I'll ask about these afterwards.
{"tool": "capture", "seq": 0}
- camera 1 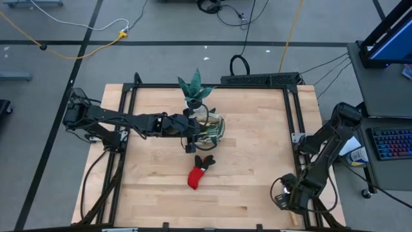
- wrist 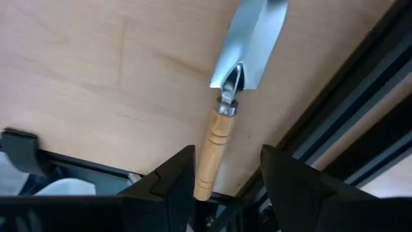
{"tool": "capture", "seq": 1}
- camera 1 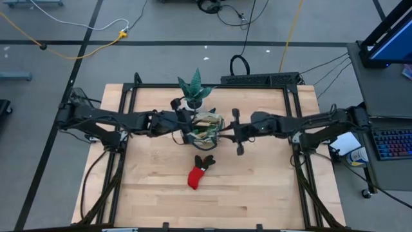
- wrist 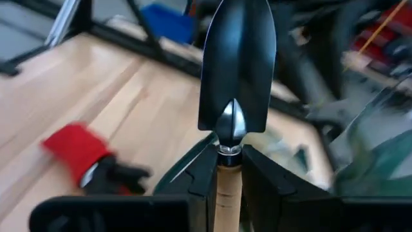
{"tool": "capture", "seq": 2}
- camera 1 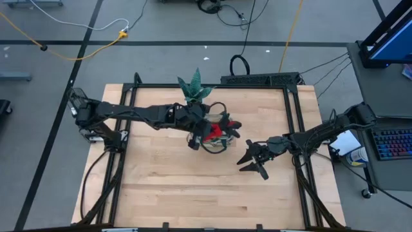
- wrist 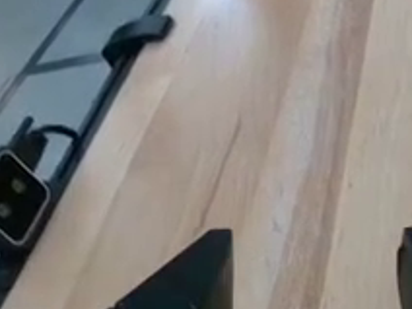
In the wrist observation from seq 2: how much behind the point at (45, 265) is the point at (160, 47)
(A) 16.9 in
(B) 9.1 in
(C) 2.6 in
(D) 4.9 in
(D)
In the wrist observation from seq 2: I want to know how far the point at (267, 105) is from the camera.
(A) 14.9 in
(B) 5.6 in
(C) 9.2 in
(A)
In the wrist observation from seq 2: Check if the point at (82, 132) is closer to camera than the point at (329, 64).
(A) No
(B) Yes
(A)
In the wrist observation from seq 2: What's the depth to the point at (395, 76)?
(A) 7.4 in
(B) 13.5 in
(B)
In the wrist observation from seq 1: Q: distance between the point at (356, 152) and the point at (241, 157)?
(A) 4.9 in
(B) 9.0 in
(B)
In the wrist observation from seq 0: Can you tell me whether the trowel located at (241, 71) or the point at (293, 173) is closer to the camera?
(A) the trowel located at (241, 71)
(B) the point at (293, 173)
(B)
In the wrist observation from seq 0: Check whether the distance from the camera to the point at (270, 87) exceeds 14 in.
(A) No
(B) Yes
(A)
